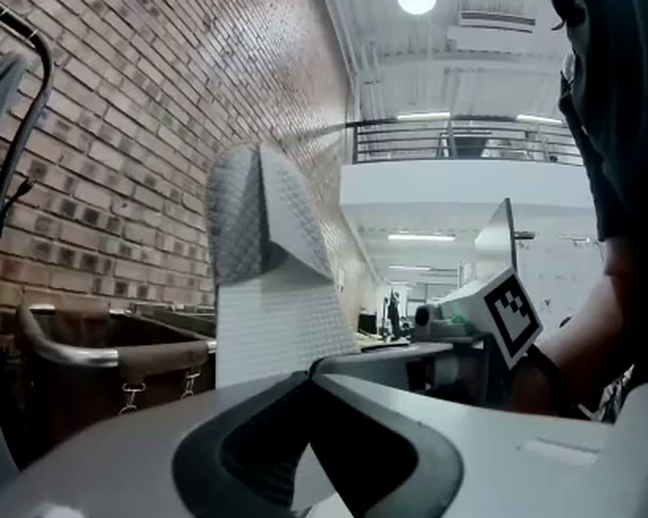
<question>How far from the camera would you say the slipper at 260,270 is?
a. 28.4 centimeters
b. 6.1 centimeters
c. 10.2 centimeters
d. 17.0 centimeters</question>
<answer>d. 17.0 centimeters</answer>
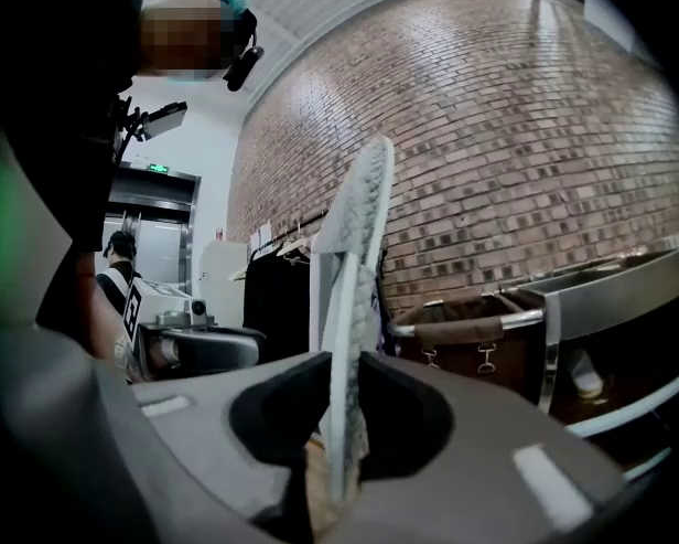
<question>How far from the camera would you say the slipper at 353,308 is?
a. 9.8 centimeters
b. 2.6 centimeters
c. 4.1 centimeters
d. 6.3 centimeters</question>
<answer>a. 9.8 centimeters</answer>
